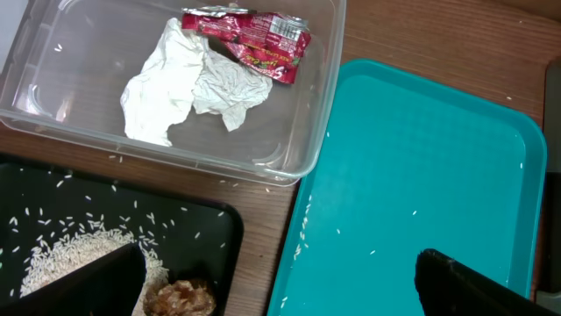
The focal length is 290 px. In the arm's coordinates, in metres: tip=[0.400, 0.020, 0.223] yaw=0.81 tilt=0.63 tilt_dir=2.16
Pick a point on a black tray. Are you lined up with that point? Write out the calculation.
Black tray: pixel (195, 258)
Spot straight below the gripper: (247, 220)
Error right in the image: about -0.054 m
Error up in the image: about -0.040 m
Image right, in the arm's axes = (cos(yaw), sin(yaw)) = (cos(0.81), sin(0.81)) = (0.689, 0.724)
Image up, in the arm's axes = (-sin(yaw), cos(yaw)) = (-0.724, 0.689)
Move = error right * image right + error up * image up = -0.054 * (0.689, 0.724) + (-0.040) * (-0.724, 0.689) = (-0.008, -0.067) m
Goal = tip + move = (0.400, 0.020) + (-0.008, -0.067) = (0.392, -0.047) m
Distance to move = sqrt((-0.008)^2 + (-0.067)^2) = 0.067 m
Lined up (within 0.02 m)? 0.067 >= 0.02, so no
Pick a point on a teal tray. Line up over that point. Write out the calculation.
Teal tray: pixel (423, 181)
Spot straight below the gripper: (247, 220)
Error right in the image: about 0.215 m
Error up in the image: about 0.048 m
Image right, in the arm's axes = (cos(yaw), sin(yaw)) = (cos(0.81), sin(0.81)) = (0.689, 0.724)
Image up, in the arm's axes = (-sin(yaw), cos(yaw)) = (-0.724, 0.689)
Move = error right * image right + error up * image up = 0.215 * (0.689, 0.724) + 0.048 * (-0.724, 0.689) = (0.113, 0.189) m
Goal = tip + move = (0.400, 0.020) + (0.113, 0.189) = (0.513, 0.209) m
Distance to move = sqrt(0.113^2 + 0.189^2) = 0.220 m
Lined up already (within 0.02 m)? 0.220 >= 0.02, so no
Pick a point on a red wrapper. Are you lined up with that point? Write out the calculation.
Red wrapper: pixel (266, 38)
Spot straight below the gripper: (247, 220)
Error right in the image: about 0.012 m
Error up in the image: about 0.199 m
Image right, in the arm's axes = (cos(yaw), sin(yaw)) = (cos(0.81), sin(0.81)) = (0.689, 0.724)
Image up, in the arm's axes = (-sin(yaw), cos(yaw)) = (-0.724, 0.689)
Move = error right * image right + error up * image up = 0.012 * (0.689, 0.724) + 0.199 * (-0.724, 0.689) = (-0.136, 0.146) m
Goal = tip + move = (0.400, 0.020) + (-0.136, 0.146) = (0.264, 0.166) m
Distance to move = sqrt((-0.136)^2 + 0.146^2) = 0.200 m
Lined up (within 0.02 m)? 0.200 >= 0.02, so no
